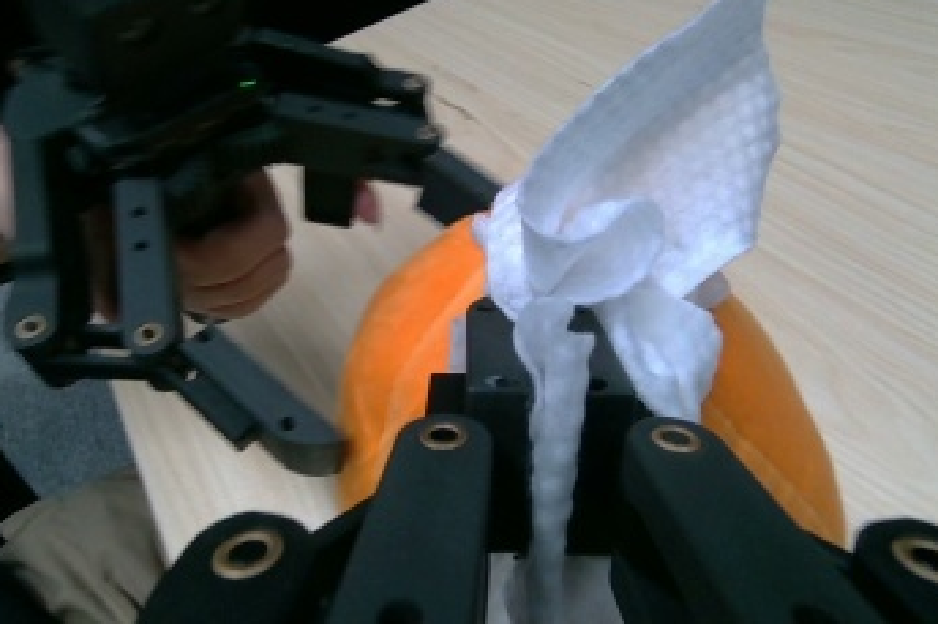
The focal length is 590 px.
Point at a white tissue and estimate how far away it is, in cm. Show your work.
Position in the image: (612, 232)
Edge pixels: (485, 248), (710, 316)
Size in pixels = √((710 − 485)² + (316 − 248)²) = 235 px
Real size ≈ 4.0 cm
Depth = focal length × real size / size in pixels = 590 × 4.0 / 235 = 10.0 cm
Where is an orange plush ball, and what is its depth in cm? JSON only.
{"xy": [374, 401], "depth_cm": 11.6}
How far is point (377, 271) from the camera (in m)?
0.316
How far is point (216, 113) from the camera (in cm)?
15.3
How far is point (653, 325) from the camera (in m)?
0.096
